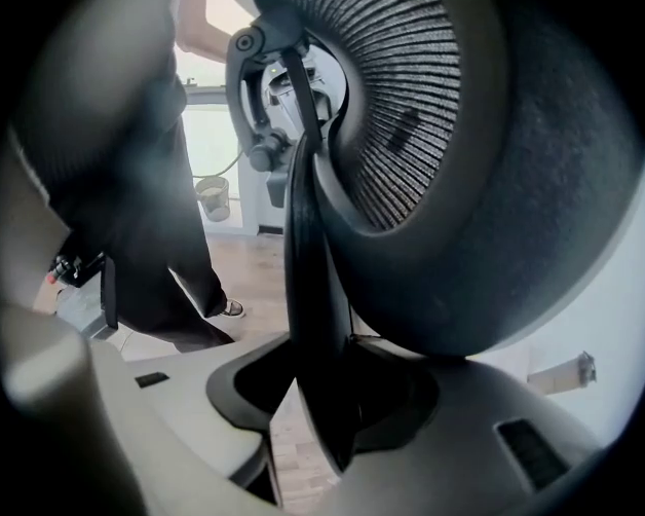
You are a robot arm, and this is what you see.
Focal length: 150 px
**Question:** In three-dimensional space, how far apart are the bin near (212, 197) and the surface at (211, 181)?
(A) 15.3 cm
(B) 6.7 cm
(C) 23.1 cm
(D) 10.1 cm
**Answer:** A

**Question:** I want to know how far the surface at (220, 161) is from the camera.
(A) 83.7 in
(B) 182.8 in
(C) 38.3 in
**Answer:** C

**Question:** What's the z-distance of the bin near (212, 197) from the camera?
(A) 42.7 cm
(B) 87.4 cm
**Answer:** B

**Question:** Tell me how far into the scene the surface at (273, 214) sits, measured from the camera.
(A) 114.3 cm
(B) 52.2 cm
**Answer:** A

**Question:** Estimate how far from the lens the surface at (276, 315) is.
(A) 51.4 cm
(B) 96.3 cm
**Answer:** B

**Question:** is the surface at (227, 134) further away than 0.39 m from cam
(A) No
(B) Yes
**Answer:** B

